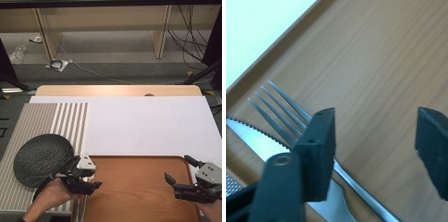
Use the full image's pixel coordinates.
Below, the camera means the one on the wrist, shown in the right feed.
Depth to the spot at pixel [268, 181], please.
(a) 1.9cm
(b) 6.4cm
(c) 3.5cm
b

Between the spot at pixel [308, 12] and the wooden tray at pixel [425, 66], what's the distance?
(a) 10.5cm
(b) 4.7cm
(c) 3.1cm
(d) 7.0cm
a

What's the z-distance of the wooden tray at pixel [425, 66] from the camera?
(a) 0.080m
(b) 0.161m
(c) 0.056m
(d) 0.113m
b

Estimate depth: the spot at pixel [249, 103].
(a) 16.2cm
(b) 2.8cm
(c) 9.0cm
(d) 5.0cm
a

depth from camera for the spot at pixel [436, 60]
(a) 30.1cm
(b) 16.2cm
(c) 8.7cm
b

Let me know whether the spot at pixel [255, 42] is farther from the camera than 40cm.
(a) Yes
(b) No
b

